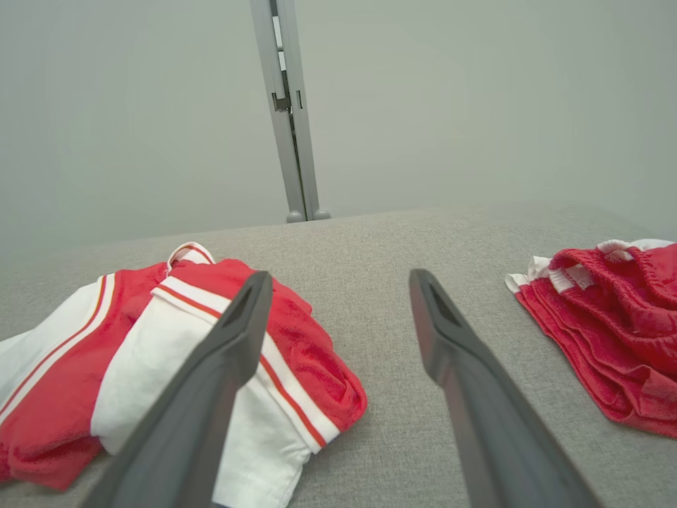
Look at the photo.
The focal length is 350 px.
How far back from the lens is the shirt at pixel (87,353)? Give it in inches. 8.7in or so.
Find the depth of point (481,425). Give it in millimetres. Roughly 65mm from the viewpoint.
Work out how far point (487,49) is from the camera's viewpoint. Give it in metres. 0.676m or so.
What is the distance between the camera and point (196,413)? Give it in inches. Somewhere near 2.5in.
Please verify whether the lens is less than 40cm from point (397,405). Yes
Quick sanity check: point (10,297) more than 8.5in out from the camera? Yes
